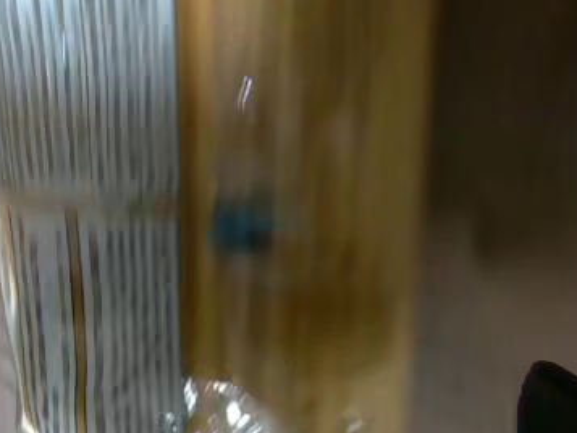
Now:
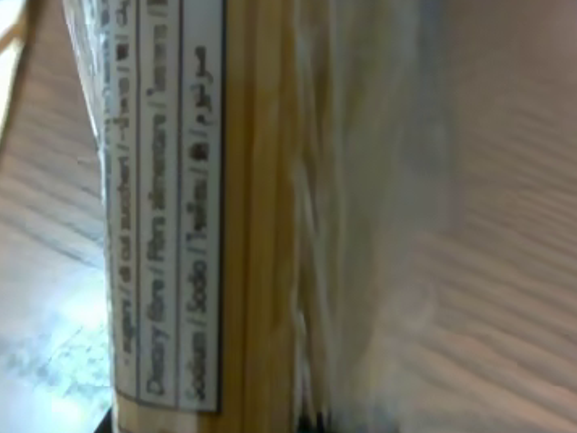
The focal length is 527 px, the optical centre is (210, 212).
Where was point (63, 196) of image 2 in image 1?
hidden
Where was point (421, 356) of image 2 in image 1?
out of view
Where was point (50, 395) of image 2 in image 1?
out of view
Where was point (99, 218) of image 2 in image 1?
hidden
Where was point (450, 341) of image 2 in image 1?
out of view
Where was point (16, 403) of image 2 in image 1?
out of view
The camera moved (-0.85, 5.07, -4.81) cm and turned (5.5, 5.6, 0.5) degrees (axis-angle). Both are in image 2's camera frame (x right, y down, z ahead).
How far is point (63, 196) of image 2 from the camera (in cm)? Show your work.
Match in image 1: hidden, so can't triangulate
Depth by eye: about 17.6 cm
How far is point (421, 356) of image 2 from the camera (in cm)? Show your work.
Match in image 1: out of view, so can't triangulate
Depth by eye: about 18.5 cm
